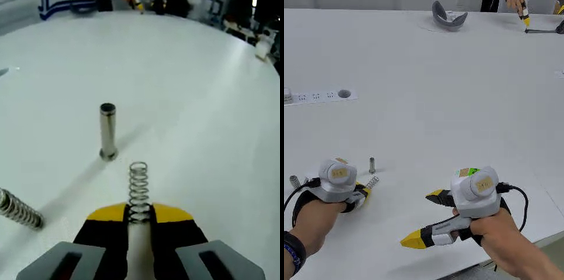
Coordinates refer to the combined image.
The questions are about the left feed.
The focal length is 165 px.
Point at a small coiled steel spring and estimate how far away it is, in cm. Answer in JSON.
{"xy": [138, 184], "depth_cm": 13.5}
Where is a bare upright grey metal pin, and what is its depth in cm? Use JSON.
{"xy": [108, 132], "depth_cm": 12.5}
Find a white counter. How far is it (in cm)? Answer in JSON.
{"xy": [210, 92], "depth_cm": 26.5}
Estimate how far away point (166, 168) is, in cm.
15.0
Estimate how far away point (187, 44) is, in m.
0.480
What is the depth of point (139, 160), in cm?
15.4
